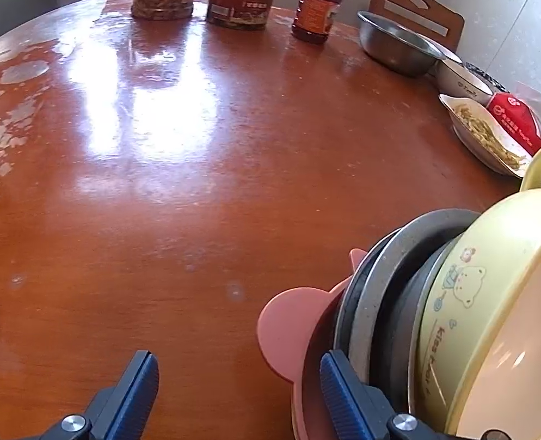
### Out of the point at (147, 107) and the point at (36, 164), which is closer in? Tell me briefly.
The point at (36, 164) sits closer.

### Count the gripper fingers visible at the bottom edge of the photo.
There are two gripper fingers.

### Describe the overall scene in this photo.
A glossy reddish-brown table takes up most of the view, with bright light reflecting off its surface. A stack of nested bowls sits at the lower right, near two dark gripper fingers. Jars, a metal bowl and a dish of food are along the far side, with part of a wooden chair behind them.

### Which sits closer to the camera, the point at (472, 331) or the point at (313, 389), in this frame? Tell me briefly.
The point at (472, 331).

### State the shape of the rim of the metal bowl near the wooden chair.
Its rim is round.

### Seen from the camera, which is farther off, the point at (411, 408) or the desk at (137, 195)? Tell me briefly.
The desk at (137, 195) is further away.

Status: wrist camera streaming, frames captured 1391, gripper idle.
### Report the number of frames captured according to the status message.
1391 frames

